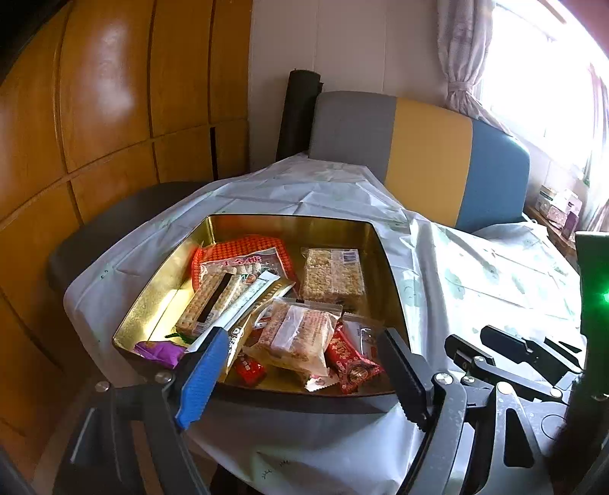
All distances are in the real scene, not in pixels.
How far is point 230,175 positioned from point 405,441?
141.5cm

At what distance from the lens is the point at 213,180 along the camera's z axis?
3.707 feet

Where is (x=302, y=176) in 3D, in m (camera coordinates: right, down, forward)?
(0.000, -0.282, 0.705)

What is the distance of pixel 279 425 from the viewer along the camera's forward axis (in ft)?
0.54

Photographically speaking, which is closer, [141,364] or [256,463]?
[256,463]

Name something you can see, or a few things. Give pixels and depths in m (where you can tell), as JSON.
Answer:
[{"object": "cracker pack", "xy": [209, 304], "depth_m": 0.226}, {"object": "clear-wrapped brittle cake", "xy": [297, 335]}, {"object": "gold tin box", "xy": [289, 225], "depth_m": 0.371}, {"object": "red-patterned packet", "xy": [243, 255], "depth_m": 0.345}, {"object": "red candy", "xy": [353, 365], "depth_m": 0.179}, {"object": "puffed-rice bar", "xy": [333, 274], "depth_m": 0.283}]

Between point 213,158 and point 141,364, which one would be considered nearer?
point 141,364

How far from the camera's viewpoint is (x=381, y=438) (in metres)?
0.15

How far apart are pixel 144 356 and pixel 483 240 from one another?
67.0cm

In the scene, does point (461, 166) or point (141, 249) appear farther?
point (461, 166)

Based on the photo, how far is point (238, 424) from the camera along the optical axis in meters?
0.16

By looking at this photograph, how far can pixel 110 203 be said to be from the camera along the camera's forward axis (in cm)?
58.7

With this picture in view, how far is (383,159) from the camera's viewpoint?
909 millimetres

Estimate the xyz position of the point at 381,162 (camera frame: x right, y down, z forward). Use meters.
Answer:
(0.351, -0.454, 0.916)

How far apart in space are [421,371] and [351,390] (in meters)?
0.11

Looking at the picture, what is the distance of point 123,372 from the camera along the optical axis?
18.2cm

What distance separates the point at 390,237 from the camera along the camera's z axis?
40.3 centimetres
